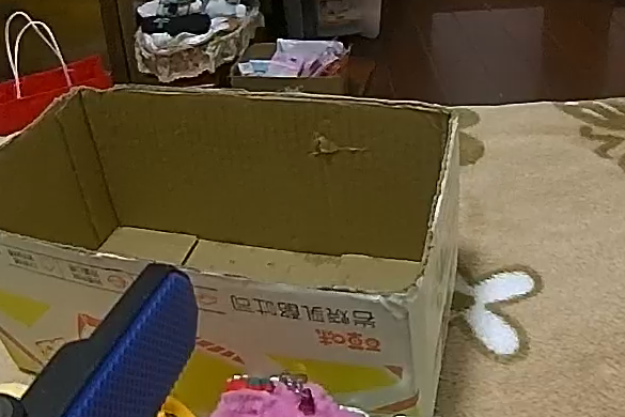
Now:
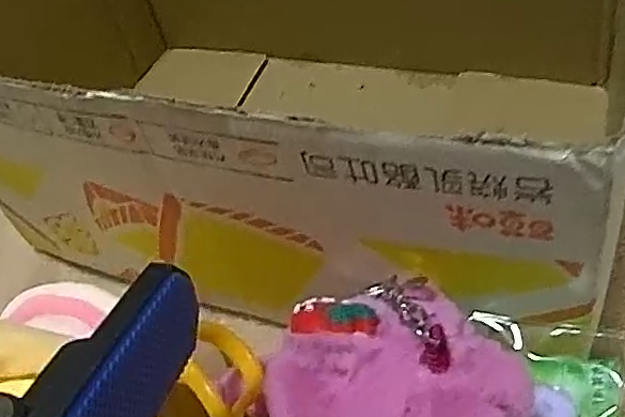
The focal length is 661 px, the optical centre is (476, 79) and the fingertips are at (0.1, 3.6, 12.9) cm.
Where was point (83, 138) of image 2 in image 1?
[87, 283]
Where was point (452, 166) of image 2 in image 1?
[317, 304]
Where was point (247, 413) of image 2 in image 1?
out of view
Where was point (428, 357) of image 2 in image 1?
[302, 406]
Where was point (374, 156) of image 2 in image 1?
[273, 298]
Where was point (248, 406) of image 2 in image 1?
out of view
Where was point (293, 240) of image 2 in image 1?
[223, 355]
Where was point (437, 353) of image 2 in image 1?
[307, 404]
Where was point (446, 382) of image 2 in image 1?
out of view
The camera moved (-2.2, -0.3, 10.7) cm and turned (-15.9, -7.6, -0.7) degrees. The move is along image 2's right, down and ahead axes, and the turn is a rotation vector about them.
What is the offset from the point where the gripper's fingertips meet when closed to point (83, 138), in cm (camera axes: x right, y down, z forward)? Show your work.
Match in image 1: (87, 283)
Lens distortion: too large to triangulate
Estimated depth ≈ 15.8 cm
Right of the camera ≈ -10.8 cm
Down from the camera ≈ 1.6 cm
From the fingertips = (right, down, depth) - fingertips = (-10.8, 1.6, 15.8) - (0.1, 3.6, 12.9) = (-10.9, -2.0, 2.9) cm
Is that point where the fingertips would close? no
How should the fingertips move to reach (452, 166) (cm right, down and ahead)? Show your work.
Match in image 1: (317, 304)
Lens distortion: too large to triangulate
Estimated depth ≈ 13.3 cm
Right of the camera = (x - centre x) * depth / focal length = (452 - 476) * 13.3 / 661 = -0.5 cm
Down from the camera = (y - centre y) * depth / focal length = (166 - 79) * 13.3 / 661 = 1.8 cm
From the fingertips = (right, down, depth) - fingertips = (-0.5, 1.8, 13.3) - (0.1, 3.6, 12.9) = (-0.6, -1.8, 0.4) cm
Is that point where the fingertips would close? maybe
